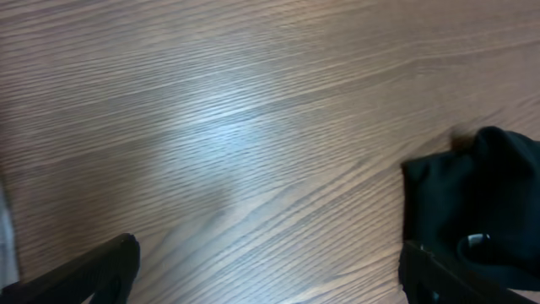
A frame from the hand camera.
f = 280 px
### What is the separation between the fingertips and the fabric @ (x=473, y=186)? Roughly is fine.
35 cm

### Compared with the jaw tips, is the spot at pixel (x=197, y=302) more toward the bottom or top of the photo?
bottom

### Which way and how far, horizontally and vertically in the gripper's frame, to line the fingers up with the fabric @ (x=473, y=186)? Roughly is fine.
25 cm to the right, then 12 cm down

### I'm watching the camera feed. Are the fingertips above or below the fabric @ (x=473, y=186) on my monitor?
below

